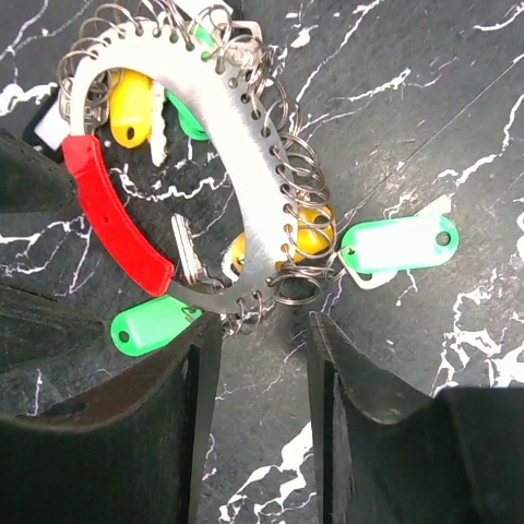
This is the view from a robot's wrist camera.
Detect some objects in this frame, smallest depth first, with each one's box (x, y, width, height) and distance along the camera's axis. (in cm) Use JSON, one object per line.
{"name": "metal key ring holder", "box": [58, 0, 277, 332], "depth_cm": 19.4}
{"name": "green key tag", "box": [341, 215, 117, 59], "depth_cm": 19.8}
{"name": "yellow key tag", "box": [225, 207, 109, 67], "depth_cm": 20.1}
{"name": "green key tag", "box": [166, 26, 49, 115], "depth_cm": 20.5}
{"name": "yellow key tag", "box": [109, 70, 44, 78], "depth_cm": 21.0}
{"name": "silver key", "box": [171, 214, 38, 72], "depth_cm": 21.8}

